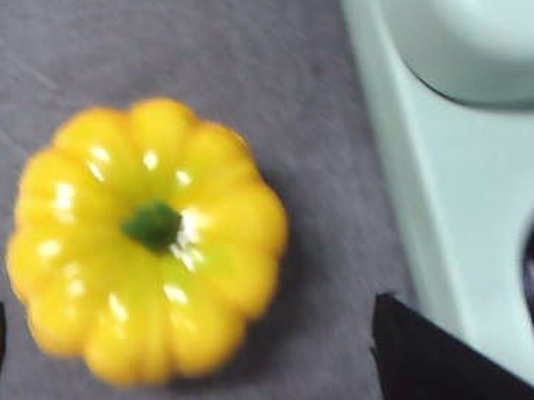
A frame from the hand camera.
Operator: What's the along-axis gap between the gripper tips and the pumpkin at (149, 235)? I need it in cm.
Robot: 4.8 centimeters
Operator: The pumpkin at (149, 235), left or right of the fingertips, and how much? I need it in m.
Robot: 0.011 meters to the left
